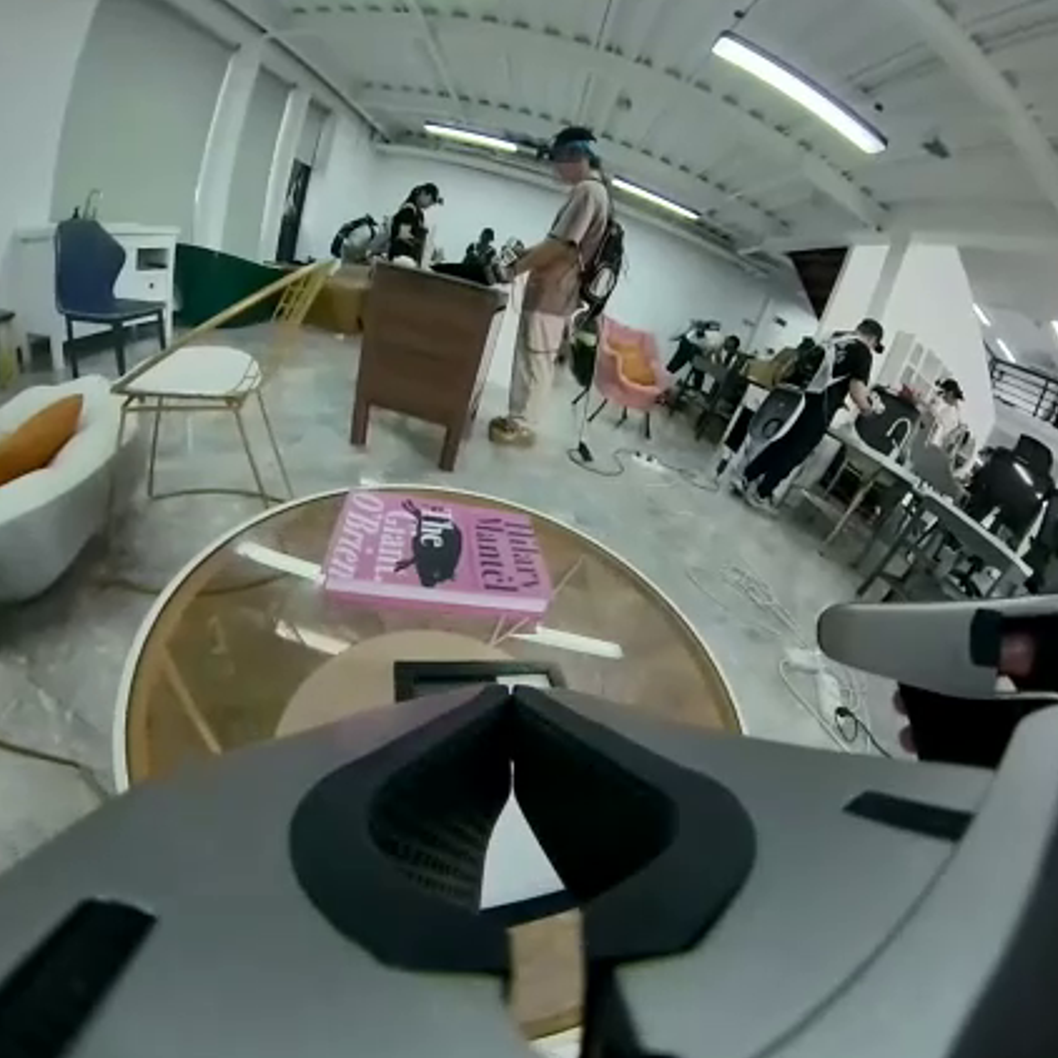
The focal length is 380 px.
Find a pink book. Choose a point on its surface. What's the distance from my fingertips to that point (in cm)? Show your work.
Where the fingertips would meet: pixel (528, 679), depth: about 11.0 cm
Pink book: pixel (424, 555), depth: about 39.5 cm
Ahead = object depth - fingertip depth = 39.5 - 11.0 = 28.5 cm
Right of the fingertips: about -8.9 cm
Down from the fingertips: about 0.1 cm
Distance = sqrt(ahead^2 + right^2 + down^2) = sqrt(28.5^2 + (-8.9)^2 + 0.1^2) = 29.9 cm
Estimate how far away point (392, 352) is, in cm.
134.2
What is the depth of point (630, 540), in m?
1.548
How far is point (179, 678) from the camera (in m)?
0.244
